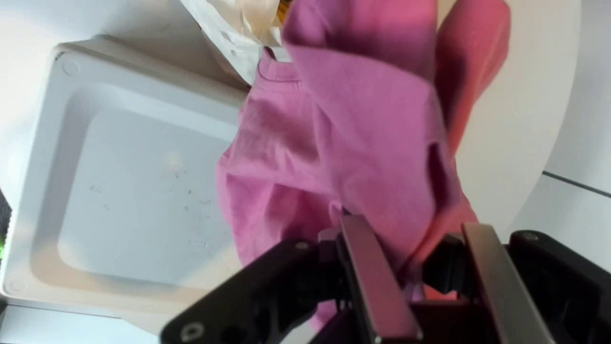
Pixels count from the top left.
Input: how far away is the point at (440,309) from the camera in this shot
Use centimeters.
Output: 9.1 centimeters
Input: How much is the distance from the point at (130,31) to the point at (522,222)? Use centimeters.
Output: 107.2 centimeters
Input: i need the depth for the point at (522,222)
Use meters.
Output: 1.015 meters
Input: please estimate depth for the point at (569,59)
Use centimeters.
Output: 70.5 centimeters
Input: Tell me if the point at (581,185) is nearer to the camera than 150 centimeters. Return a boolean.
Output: True
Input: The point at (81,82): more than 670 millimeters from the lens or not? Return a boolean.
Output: False
